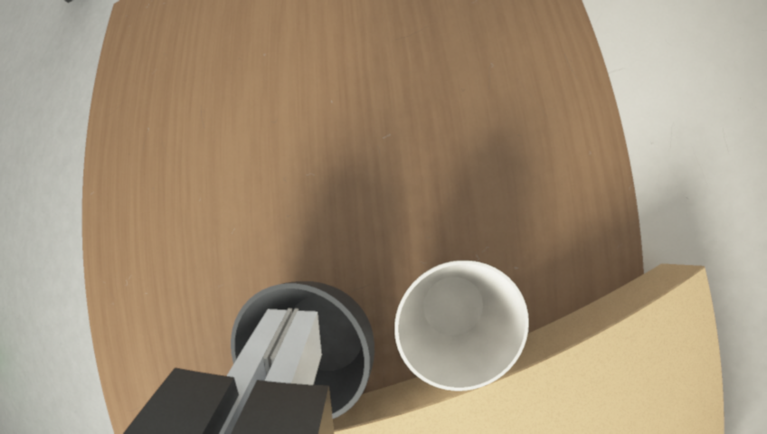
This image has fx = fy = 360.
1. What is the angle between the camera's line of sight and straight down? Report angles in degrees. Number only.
8
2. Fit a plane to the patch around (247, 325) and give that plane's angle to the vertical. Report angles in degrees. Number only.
2
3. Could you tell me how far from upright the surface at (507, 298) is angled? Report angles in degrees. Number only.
8
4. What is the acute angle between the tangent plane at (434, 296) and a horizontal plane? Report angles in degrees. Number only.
0
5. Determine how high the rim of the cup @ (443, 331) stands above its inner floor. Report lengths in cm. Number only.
5.3
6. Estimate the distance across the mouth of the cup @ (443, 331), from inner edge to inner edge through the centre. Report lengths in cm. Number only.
5.2
